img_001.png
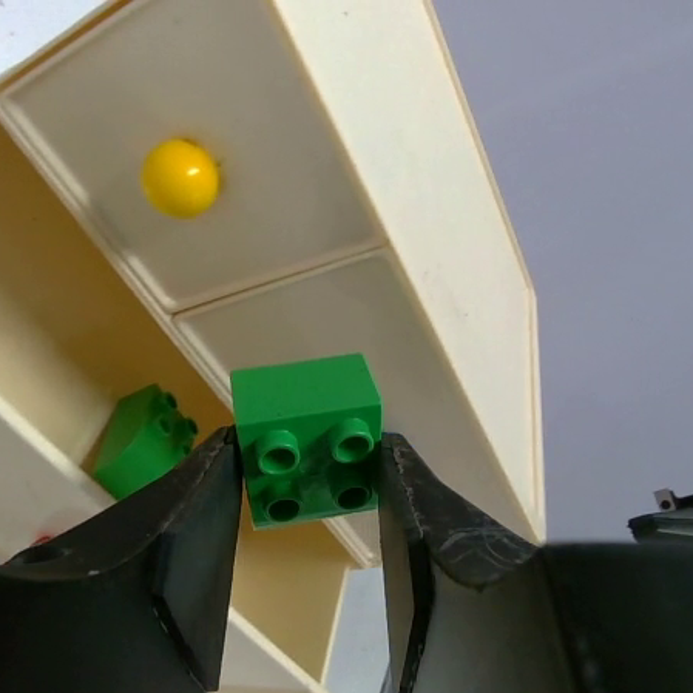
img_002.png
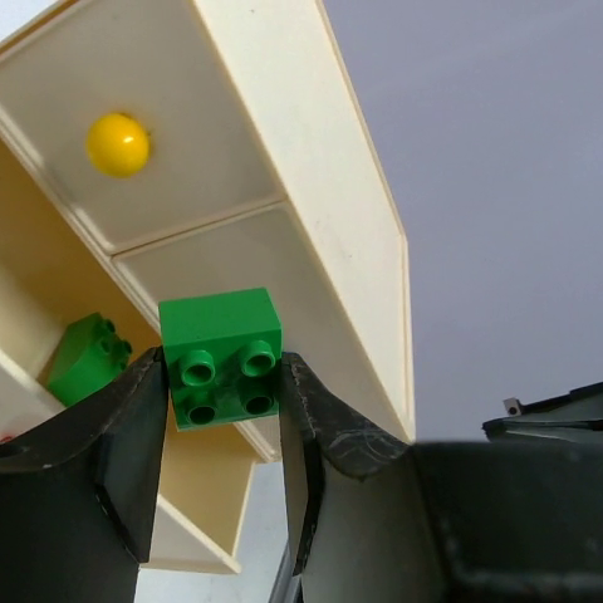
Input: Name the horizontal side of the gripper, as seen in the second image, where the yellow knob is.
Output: left
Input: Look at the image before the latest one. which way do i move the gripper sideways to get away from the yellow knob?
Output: right
